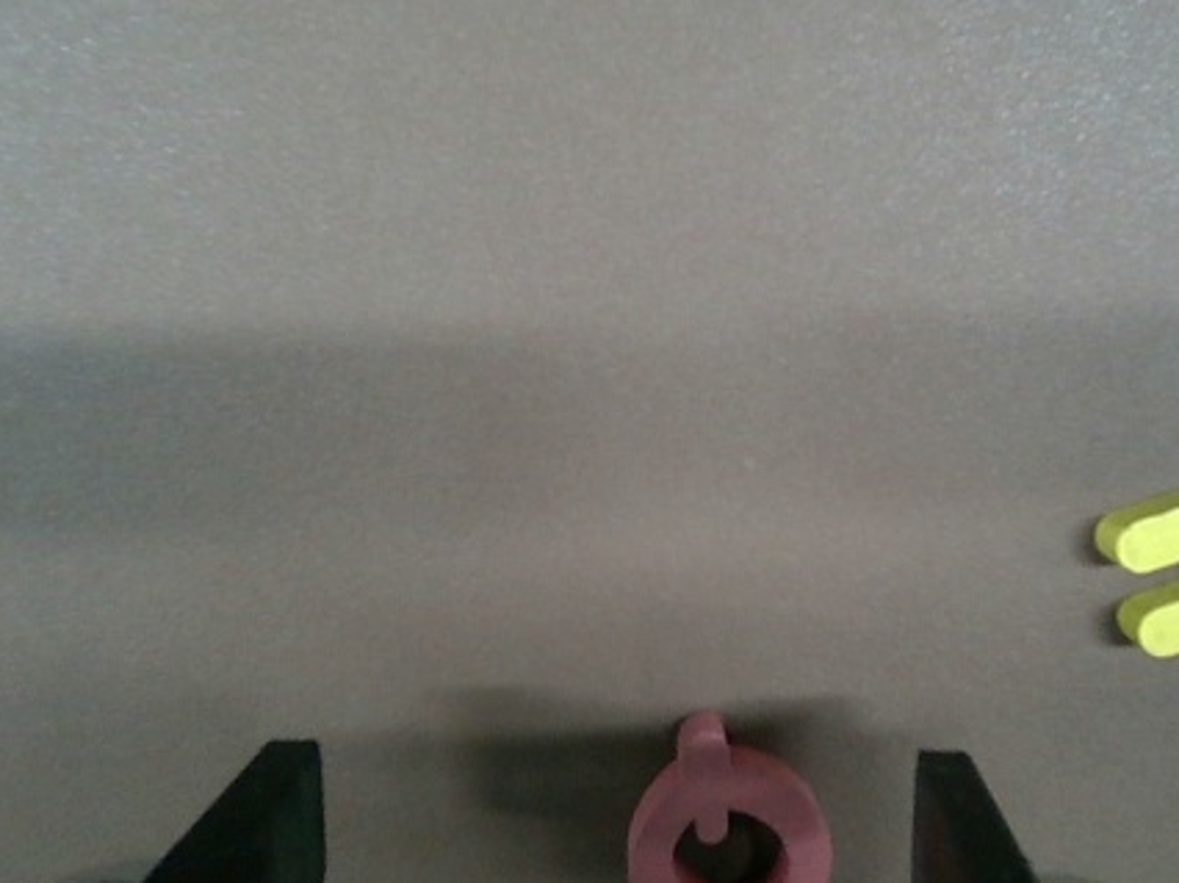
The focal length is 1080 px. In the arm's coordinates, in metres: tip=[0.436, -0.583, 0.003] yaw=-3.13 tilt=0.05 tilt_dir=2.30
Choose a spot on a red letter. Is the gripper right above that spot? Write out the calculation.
Red letter: pixel (729, 845)
Going straight down, the gripper lands at: (621, 777)
Offset right in the picture ≈ 0.017 m
Offset up in the picture ≈ -0.010 m
Picture right, in the arm's axes = (cos(yaw), sin(yaw)) = (cos(-3.13), sin(-3.13)) = (-1.000, -0.012)
Picture up, in the arm's axes = (-sin(yaw), cos(yaw)) = (0.012, -1.000)
Move = offset right × picture right + offset up × picture up = 0.017 × (-1.000, -0.012) + (-0.010) × (0.012, -1.000) = (-0.017, 0.010) m
Target = tip + move = (0.436, -0.583) + (-0.017, 0.010) = (0.419, -0.573) m
Length of the move = √((-0.017)² + 0.010²) = 0.01972 m
Lined up (within 0.02 m)? 0.01972 < 0.02, so yes
